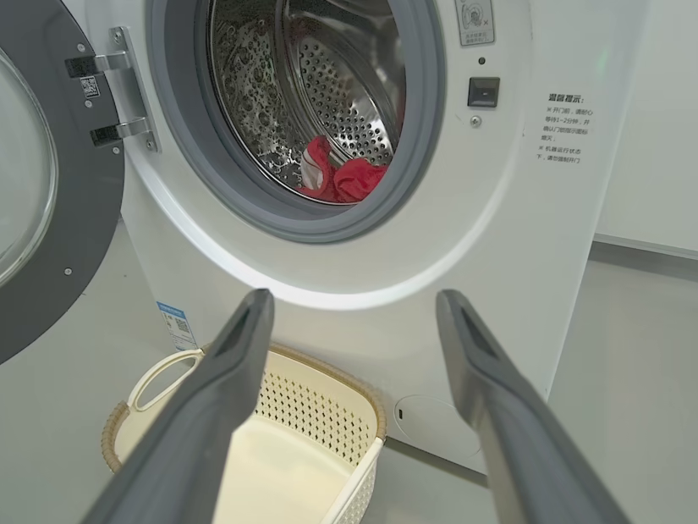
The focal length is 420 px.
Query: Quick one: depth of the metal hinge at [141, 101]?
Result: 46.9 centimetres
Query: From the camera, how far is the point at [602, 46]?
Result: 25.4 centimetres
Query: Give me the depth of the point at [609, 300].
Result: 79.7 centimetres
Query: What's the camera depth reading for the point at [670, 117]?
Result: 73.0 centimetres
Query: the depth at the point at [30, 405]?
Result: 62.5 centimetres
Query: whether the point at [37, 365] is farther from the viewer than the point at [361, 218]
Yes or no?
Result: Yes
